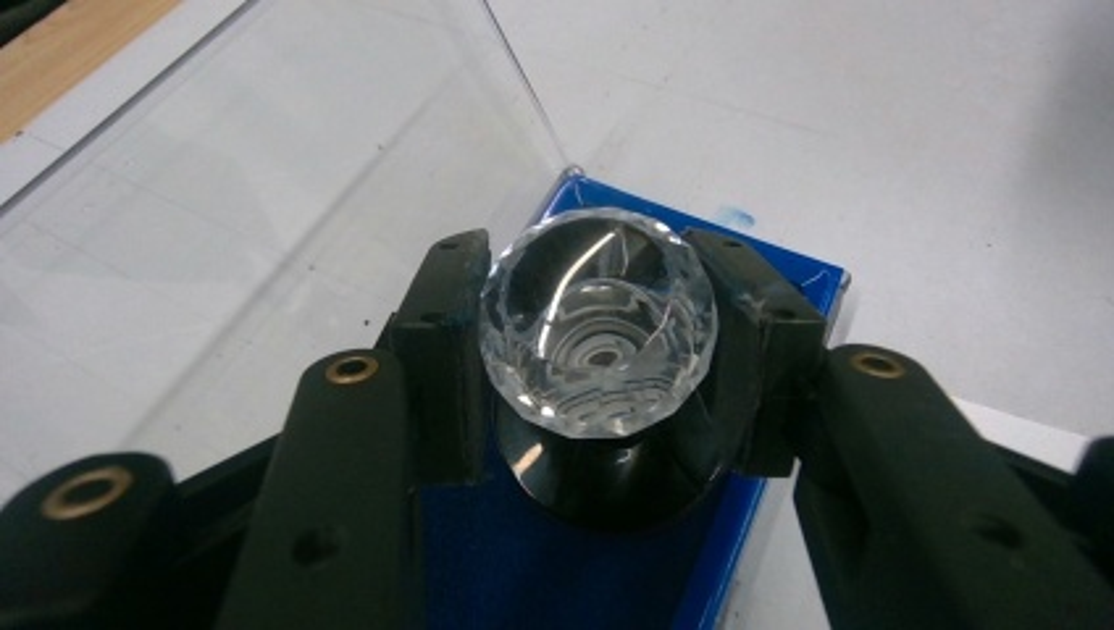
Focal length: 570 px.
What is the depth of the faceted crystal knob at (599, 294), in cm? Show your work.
Actual span: about 4.0 cm
Opposite edges: (599, 208), (599, 437)
Apparent span = 437 - 208 = 229 px
Depth = focal length * actual span / apparent span = 570 * 4.0 / 229 = 10.0 cm
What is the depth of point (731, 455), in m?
0.092
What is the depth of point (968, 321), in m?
0.158
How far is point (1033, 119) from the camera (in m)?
0.190
